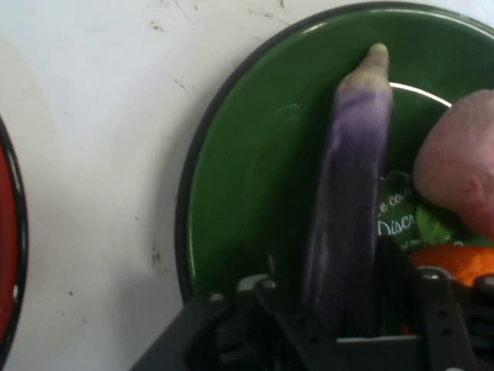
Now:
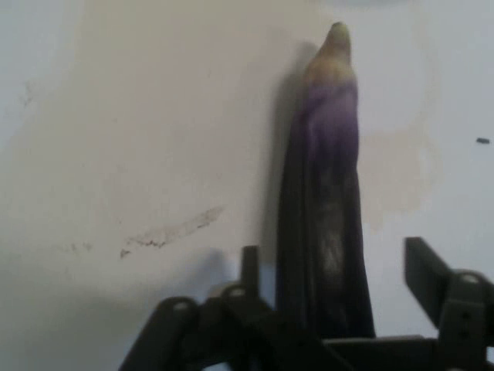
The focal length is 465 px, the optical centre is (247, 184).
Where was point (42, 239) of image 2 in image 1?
out of view
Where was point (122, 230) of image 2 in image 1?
out of view
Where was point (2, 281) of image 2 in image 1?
out of view
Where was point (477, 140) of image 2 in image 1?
out of view
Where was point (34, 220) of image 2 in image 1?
out of view
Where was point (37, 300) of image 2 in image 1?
out of view
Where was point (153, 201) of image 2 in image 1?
out of view
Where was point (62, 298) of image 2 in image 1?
out of view
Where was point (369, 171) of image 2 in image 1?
out of view
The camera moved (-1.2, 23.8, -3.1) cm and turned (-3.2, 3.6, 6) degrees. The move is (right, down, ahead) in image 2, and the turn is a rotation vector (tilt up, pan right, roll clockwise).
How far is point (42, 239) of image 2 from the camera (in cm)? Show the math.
Same point in image 1: out of view, so can't triangulate
Depth: about 20.2 cm
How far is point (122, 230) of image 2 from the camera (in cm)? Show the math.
Same point in image 1: out of view, so can't triangulate
Depth: about 21.1 cm
